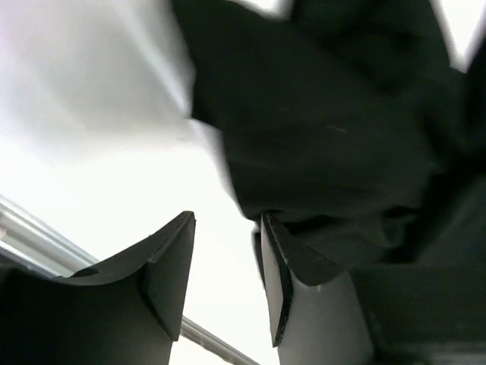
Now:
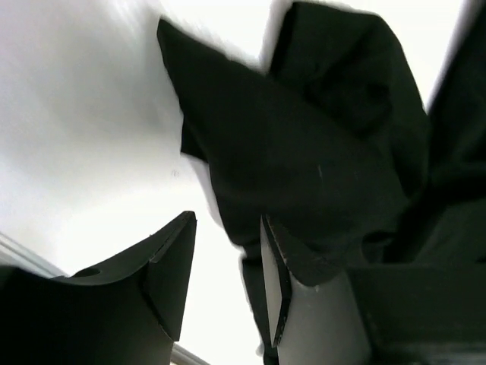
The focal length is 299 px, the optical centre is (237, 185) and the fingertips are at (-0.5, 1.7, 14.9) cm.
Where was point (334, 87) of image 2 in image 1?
[353, 34]
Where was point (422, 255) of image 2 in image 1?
[445, 237]
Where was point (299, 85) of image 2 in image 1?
[317, 32]
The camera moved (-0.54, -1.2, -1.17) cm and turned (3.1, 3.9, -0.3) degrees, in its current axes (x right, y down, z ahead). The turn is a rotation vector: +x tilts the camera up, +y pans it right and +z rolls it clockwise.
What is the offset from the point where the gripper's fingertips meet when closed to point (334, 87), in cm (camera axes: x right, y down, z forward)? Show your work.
In image 1: (353, 34)
Lens distortion: small
With the camera's turn undone = (353, 34) rotated by (-3.1, -3.9, 0.3) degrees = (328, 58)
Disparity in y = 58 - 87 = -29 px
Pixels from centre = 58 - 185 = -127 px
Depth = (focal length × move down - pixels from centre × move ahead) / disparity = (299 × (-1.2) - (-127) × (-1.17)) / (-29) = (-358.8 - 148.59) / (-29) = -507.39 / (-29) = 17.5 cm
Right of the camera = (x - centre x) × depth / focal length = (334 - 237) × 17.5 / 299 = 5.7 cm
Down from the camera = (y - centre y) × depth / focal length = (87 - 185) × 17.5 / 299 = -5.7 cm
From the fingertips = (right, down, depth) - fingertips = (5.7, -5.7, 17.5) - (-0.5, 1.7, 14.9) = (6.2, -7.4, 2.6) cm
Is that point where the fingertips would close? no
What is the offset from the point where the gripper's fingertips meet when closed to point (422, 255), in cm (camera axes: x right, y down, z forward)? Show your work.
In image 1: (445, 237)
Lens distortion: small
With the camera's turn undone = (445, 237) rotated by (-3.1, -3.9, 0.3) degrees = (418, 252)
Disparity in x = 418 - 422 = -4 px, too small to triangulate
Depth ≈ 26.0 cm
Right of the camera ≈ 16.3 cm
Down from the camera ≈ 6.2 cm
From the fingertips = (right, down, depth) - fingertips = (16.3, 6.2, 26.0) - (-0.5, 1.7, 14.9) = (16.8, 4.5, 11.1) cm
Is that point where the fingertips would close? no
